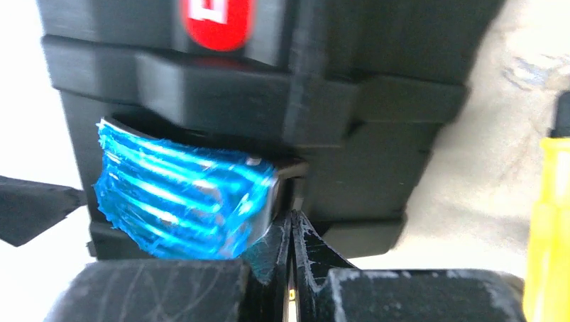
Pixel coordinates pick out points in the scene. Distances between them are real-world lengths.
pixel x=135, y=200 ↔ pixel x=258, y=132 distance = 6.5 cm
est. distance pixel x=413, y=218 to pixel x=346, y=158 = 8.1 cm
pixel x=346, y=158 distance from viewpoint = 17.7 cm
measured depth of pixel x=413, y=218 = 21.7 cm
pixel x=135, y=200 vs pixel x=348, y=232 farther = pixel x=348, y=232
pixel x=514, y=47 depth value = 14.4 cm
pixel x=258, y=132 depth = 12.1 cm
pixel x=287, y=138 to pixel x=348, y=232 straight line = 11.5 cm
